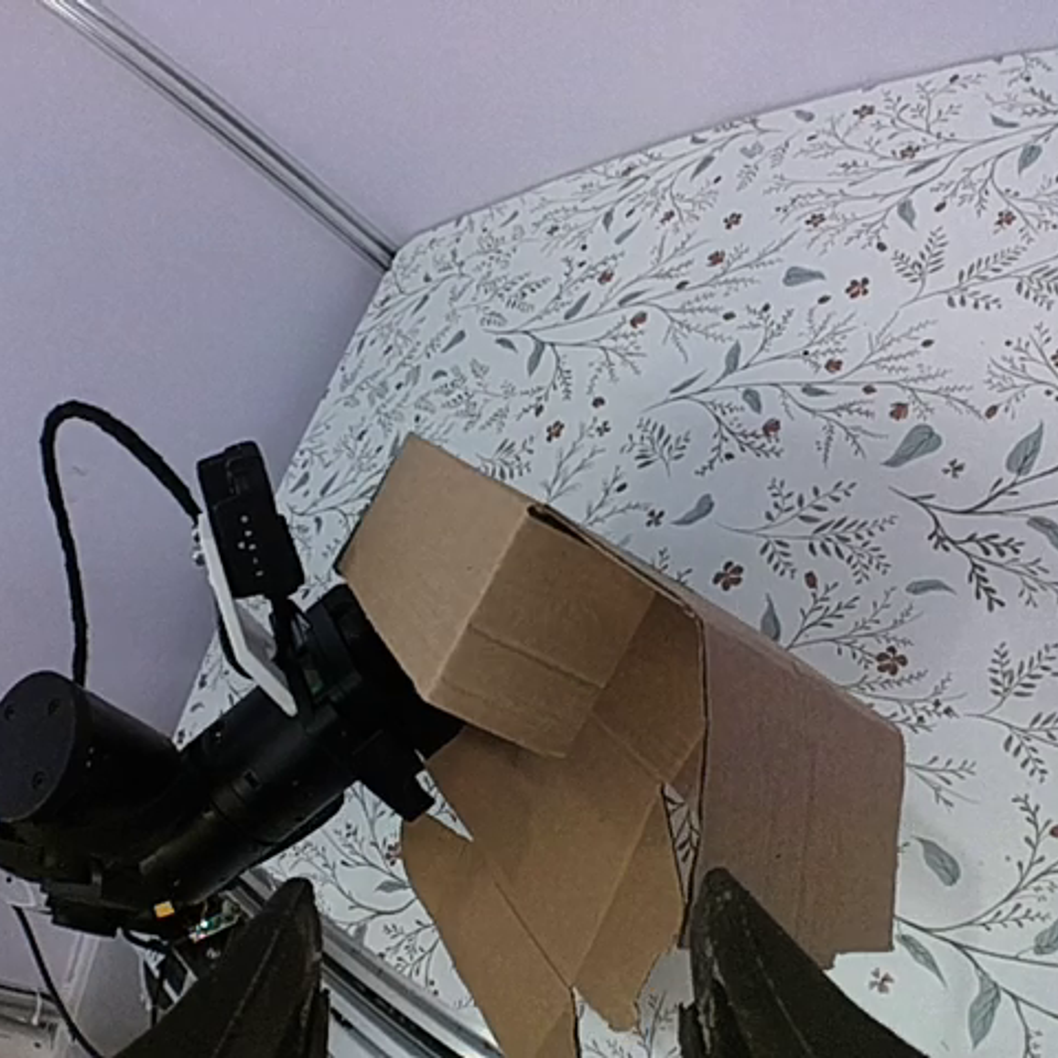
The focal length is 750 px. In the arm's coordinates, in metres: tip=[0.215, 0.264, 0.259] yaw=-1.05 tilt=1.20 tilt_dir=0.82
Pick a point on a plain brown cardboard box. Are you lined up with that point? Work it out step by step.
Plain brown cardboard box: at (494, 622)
Spot straight below the gripper: (870, 949)
Offset right in the picture ≈ -0.035 m
Offset up in the picture ≈ 0.081 m
Picture right, in the arm's axes = (cos(yaw), sin(yaw)) = (cos(-1.05), sin(-1.05)) = (0.498, -0.867)
Picture up, in the arm's axes = (-sin(yaw), cos(yaw)) = (0.867, 0.498)
Move = offset right × picture right + offset up × picture up = -0.035 × (0.498, -0.867) + 0.081 × (0.867, 0.498) = (0.053, 0.071) m
New position = tip + move = (0.215, 0.264) + (0.053, 0.071) = (0.268, 0.335) m
Distance to move = √(0.053² + 0.071²) = 0.089 m
Lined up (within 0.02 m)? 0.089 ≥ 0.02, so no
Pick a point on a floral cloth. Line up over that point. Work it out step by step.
Floral cloth: at (847, 353)
Spot straight below the gripper: (870, 949)
Offset right in the picture ≈ 0.077 m (as if seen from straight overhead; perspective puts the point's pixel left of the landing spot)
Offset up in the picture ≈ 0.306 m
Picture right, in the arm's axes = (cos(yaw), sin(yaw)) = (cos(-1.05), sin(-1.05)) = (0.498, -0.867)
Picture up, in the arm's axes = (-sin(yaw), cos(yaw)) = (0.867, 0.498)
Move = offset right × picture right + offset up × picture up = 0.077 × (0.498, -0.867) + 0.306 × (0.867, 0.498) = (0.304, 0.086) m
New position = tip + move = (0.215, 0.264) + (0.304, 0.086) = (0.519, 0.350) m
Distance to move = √(0.304² + 0.086²) = 0.316 m
Lined up before moving (within 0.02 m)? 0.316 ≥ 0.02, so no
